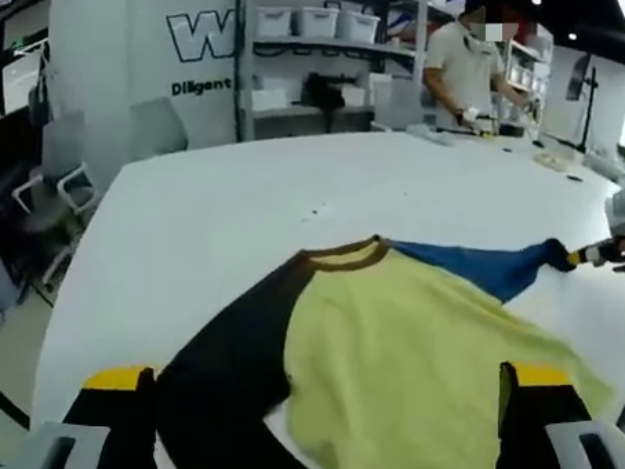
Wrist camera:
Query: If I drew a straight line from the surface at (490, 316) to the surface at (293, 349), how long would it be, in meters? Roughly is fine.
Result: 0.22 meters
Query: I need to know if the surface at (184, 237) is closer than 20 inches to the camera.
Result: yes
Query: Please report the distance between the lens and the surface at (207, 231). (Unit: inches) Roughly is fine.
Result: 16 inches
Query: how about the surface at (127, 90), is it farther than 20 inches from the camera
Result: yes
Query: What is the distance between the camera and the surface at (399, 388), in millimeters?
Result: 225 millimeters
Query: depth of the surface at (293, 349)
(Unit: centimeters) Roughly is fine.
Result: 25 centimeters
